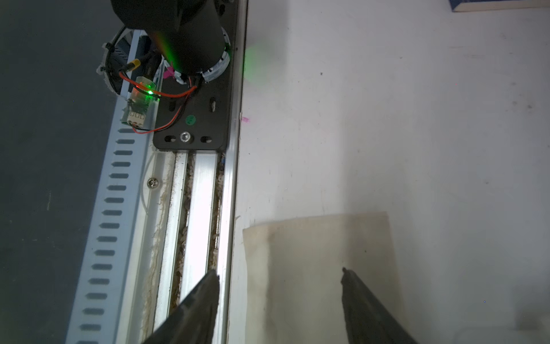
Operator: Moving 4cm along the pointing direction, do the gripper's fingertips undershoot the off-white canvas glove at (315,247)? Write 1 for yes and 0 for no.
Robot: 1
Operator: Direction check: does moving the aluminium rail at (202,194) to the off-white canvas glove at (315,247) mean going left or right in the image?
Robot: Right.
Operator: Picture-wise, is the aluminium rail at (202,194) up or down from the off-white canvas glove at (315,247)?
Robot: Up.
